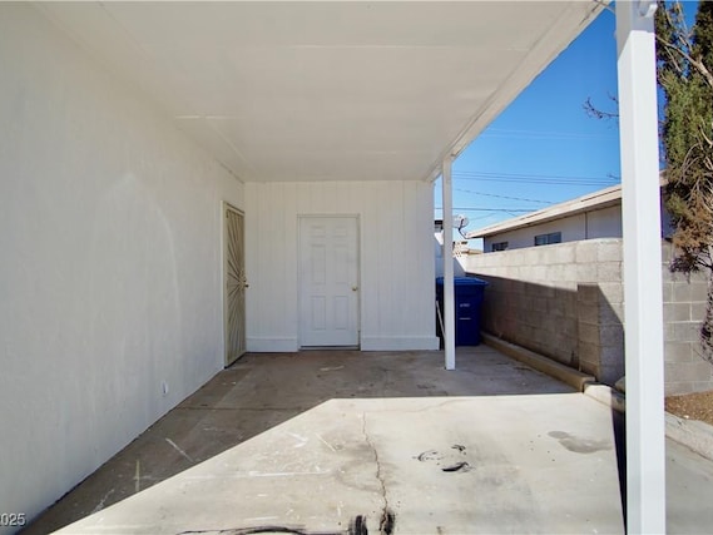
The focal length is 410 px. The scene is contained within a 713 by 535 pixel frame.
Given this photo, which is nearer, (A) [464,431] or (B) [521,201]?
(A) [464,431]

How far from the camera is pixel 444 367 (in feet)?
16.6

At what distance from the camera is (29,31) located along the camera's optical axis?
2.07 metres

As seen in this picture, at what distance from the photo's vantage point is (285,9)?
2.15 meters

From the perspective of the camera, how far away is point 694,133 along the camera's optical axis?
3.35 meters

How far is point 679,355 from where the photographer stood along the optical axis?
362 cm

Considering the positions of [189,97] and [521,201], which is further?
[521,201]

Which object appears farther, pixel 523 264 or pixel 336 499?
pixel 523 264

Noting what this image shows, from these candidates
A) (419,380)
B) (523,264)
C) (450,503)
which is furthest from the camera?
(523,264)

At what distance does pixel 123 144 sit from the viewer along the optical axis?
2.92 meters

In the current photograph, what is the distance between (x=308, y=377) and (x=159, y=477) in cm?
236

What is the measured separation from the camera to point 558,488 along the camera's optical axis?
229cm

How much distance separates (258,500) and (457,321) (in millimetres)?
4829

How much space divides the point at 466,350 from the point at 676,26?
4.39m

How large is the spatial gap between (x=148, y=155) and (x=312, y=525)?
2885 millimetres

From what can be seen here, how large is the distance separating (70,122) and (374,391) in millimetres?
3291

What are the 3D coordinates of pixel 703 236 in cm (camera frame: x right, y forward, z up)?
(289, 344, 26)

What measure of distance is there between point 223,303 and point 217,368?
0.79 m

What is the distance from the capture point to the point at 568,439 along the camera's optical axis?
2932mm

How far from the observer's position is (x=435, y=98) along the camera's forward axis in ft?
10.9

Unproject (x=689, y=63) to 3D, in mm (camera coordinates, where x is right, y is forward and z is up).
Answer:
(2775, 3435, 1701)

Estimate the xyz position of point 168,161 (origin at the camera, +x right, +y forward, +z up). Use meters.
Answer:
(-1.67, 3.67, 0.95)

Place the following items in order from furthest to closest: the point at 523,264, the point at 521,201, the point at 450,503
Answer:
1. the point at 521,201
2. the point at 523,264
3. the point at 450,503
